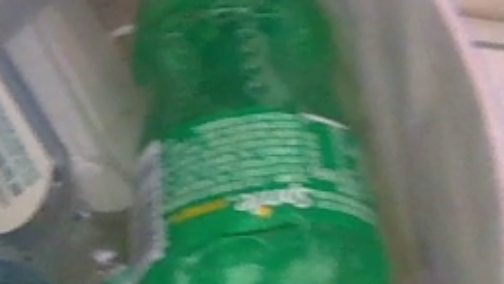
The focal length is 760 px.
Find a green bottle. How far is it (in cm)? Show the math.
Location: (257, 240)
Opposite edges: (139, 260), (376, 226)
Apparent span = sqrt((376 - 139)^2 + (260 - 226)^2) = 239 px
Physical span: about 5.4 cm
Distance from the camera = focal length * physical span / apparent span = 760 * 5.4 / 239 = 17.2 cm
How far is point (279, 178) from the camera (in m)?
0.166
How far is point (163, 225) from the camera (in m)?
0.169
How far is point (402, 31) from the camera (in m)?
0.198
